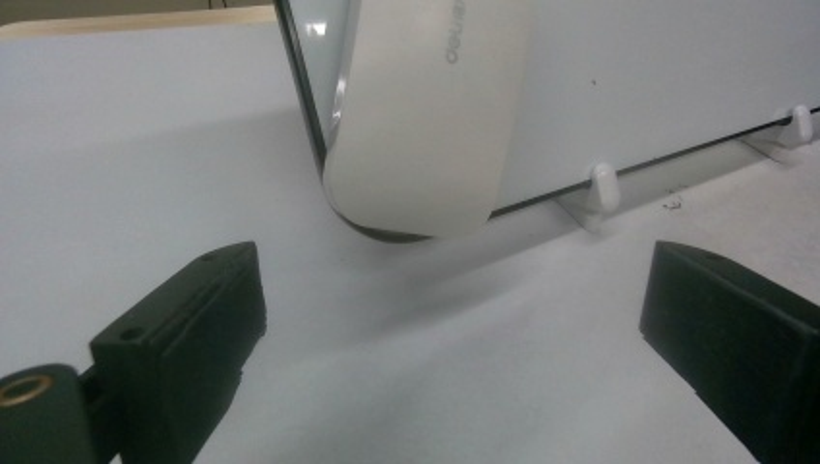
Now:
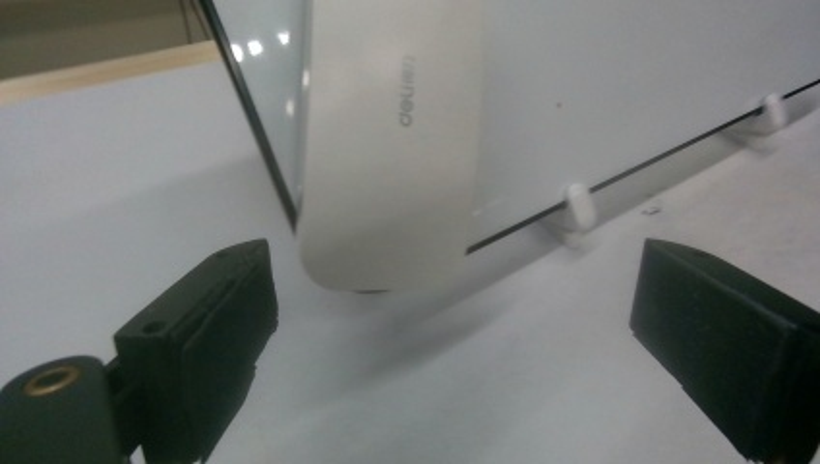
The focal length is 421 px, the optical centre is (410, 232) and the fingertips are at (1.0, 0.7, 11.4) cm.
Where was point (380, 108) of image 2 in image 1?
[428, 40]
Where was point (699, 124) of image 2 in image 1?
[726, 125]
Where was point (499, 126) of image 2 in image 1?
[535, 93]
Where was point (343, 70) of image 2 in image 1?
out of view
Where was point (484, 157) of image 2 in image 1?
[517, 122]
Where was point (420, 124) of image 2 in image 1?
[466, 64]
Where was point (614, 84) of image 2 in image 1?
[649, 70]
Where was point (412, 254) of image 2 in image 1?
[441, 199]
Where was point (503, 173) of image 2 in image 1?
[534, 140]
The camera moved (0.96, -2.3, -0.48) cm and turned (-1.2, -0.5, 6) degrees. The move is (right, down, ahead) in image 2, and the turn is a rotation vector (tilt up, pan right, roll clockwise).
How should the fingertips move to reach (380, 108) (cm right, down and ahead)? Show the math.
In image 1: (428, 40)
Lens distortion: small
With the camera's turn undone = (428, 40) rotated by (1.2, 0.5, -6) degrees = (411, 28)
Shift in y = 28 - 108 = -80 px
Pixels from centre = 28 - 232 = -204 px
Depth = (focal length × move down - pixels from centre × move ahead) / shift = (421 × (-2.3) - (-204) × (-0.48)) / (-80) = (-968.3 - 97.92) / (-80) = -1066.22 / (-80) = 13.3 cm
Right of the camera = (x - centre x) × depth / focal length = (380 - 410) × 13.3 / 421 = -0.9 cm
Down from the camera = (y - centre y) × depth / focal length = (108 - 232) × 13.3 / 421 = -3.9 cm
From the fingertips = (right, down, depth) - fingertips = (-0.9, -3.9, 13.3) - (1.0, 0.7, 11.4) = (-1.9, -4.6, 1.9) cm
Between the fingers? no
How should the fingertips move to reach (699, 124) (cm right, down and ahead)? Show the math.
In image 1: (726, 125)
Lens distortion: small
With the camera's turn undone = (726, 125) rotated by (1.2, 0.5, -6) degrees = (720, 82)
Shift in y = 82 - 124 = -42 px
Pixels from centre = 82 - 232 = -150 px
Depth = (focal length × move down - pixels from centre × move ahead) / shift = (421 × (-2.3) - (-150) × (-0.48)) / (-42) = (-968.3 - 72) / (-42) = -1040.3 / (-42) = 24.8 cm
Right of the camera ≈ 17.2 cm
Down from the camera ≈ -6.4 cm
From the fingertips = (right, down, depth) - fingertips = (17.2, -6.4, 24.8) - (1.0, 0.7, 11.4) = (16.2, -7.1, 13.4) cm
Between the fingers? no
